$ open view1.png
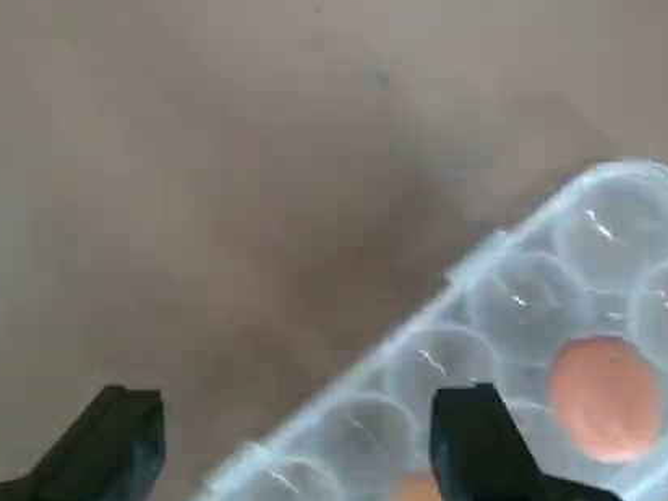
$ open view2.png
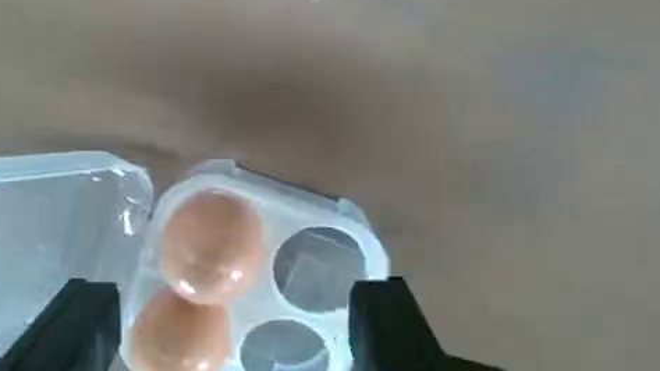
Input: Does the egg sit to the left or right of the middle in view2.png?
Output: left
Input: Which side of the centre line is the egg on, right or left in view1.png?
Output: right
